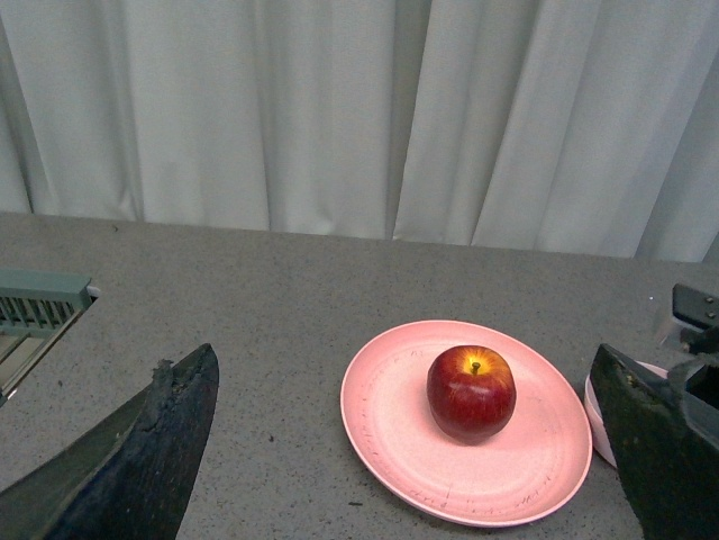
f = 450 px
Guess how far the surface at column 51, row 208 is from the lens. In millimetres, please. Return JSON.

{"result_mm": 737}

I need to know which of the surface at column 19, row 263 and the surface at column 143, row 225 is farther from the camera. Return JSON.

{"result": "surface at column 143, row 225"}

How far is the surface at column 143, row 225 to the surface at column 153, row 441? In millimetres, please. Return JSON.

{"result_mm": 728}

